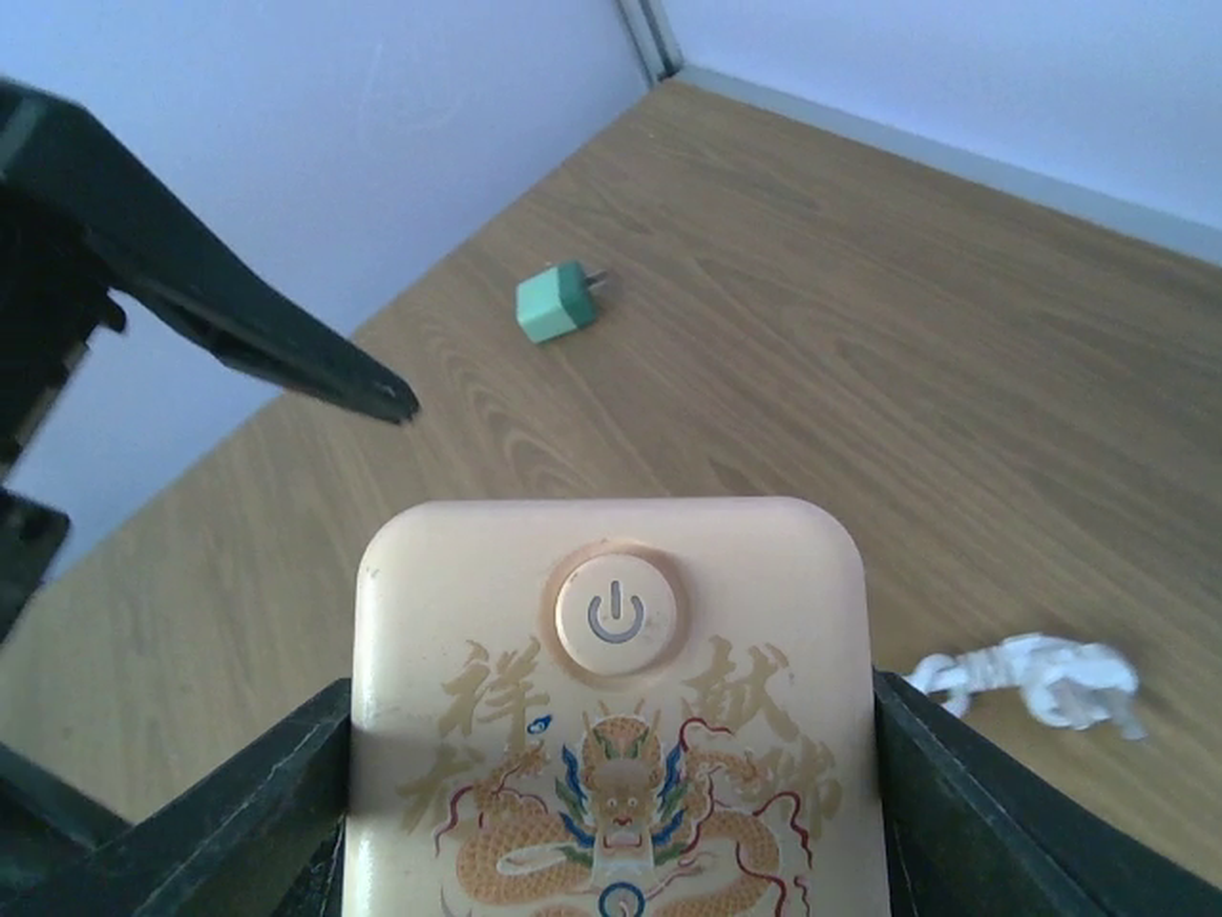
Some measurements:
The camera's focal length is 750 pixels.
between the green plug and the power button, the smaller one irl is the power button.
Pushing the power button to the green plug moves it, in depth from the camera, farther
Vertical direction in the photo, the green plug to the power button: down.
